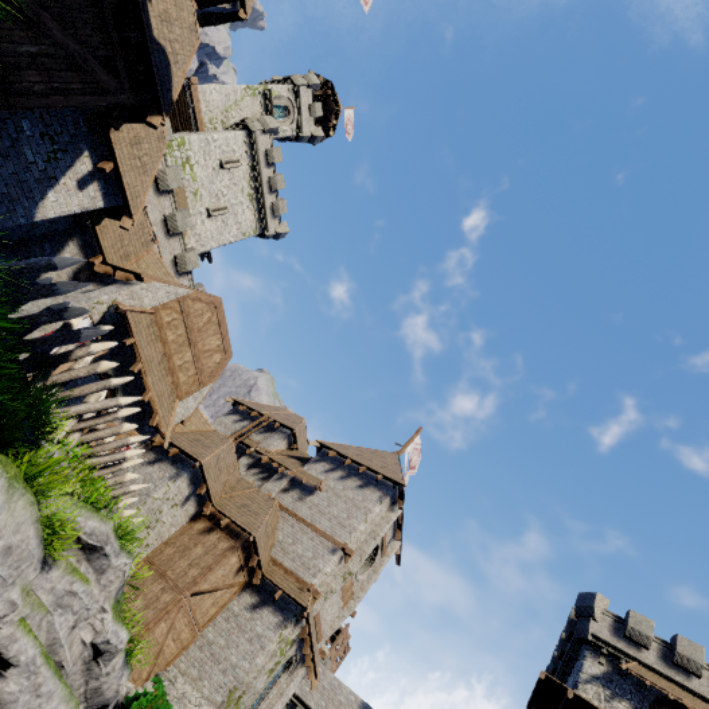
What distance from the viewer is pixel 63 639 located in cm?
803

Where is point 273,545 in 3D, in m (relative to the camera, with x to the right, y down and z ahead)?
(-4.44, 10.48, 23.46)

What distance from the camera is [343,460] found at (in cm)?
2886

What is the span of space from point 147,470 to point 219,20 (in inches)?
825

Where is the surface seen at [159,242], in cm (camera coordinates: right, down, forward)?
(-1421, -809, 3106)

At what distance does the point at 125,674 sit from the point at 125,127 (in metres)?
15.6

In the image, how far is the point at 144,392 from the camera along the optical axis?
17.3 metres

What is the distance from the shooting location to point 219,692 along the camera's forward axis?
17634 millimetres

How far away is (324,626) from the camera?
23.5 metres

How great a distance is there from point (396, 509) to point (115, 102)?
24.2m

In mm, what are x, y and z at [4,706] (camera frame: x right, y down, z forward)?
(-5643, 5686, 6822)

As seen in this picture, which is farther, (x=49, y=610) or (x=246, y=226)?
(x=246, y=226)

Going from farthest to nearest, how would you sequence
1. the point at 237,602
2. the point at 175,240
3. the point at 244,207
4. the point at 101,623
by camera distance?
the point at 244,207, the point at 175,240, the point at 237,602, the point at 101,623

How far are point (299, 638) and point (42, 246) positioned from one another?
20.8 meters

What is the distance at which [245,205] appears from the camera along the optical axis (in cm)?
4306

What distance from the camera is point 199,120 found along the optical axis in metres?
38.9

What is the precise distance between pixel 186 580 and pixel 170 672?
3.69m

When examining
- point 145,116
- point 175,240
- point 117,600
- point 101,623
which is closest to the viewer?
point 101,623

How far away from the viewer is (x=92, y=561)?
8.34 m

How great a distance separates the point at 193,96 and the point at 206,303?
29469 millimetres

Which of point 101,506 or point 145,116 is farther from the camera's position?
point 145,116

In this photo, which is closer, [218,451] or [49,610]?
[49,610]

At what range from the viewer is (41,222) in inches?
588
